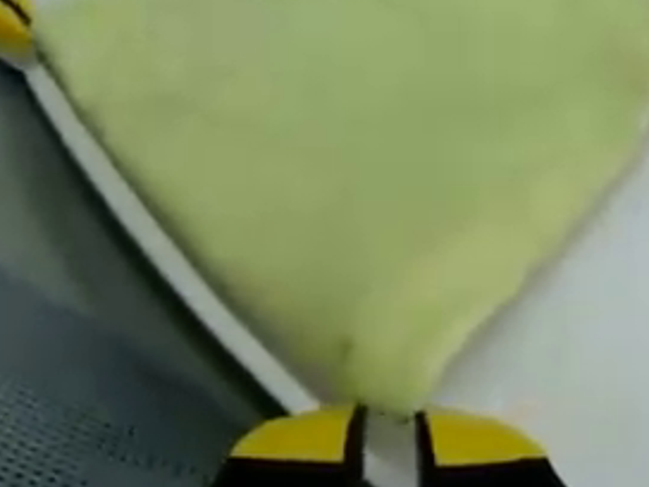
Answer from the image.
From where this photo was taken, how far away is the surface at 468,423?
10.0 centimetres
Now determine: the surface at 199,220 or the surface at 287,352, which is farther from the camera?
the surface at 199,220
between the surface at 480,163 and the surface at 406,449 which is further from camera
the surface at 480,163
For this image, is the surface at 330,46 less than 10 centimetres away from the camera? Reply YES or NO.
NO
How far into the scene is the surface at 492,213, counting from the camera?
14.5 centimetres
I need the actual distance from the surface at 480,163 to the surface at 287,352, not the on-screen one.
8.4 centimetres
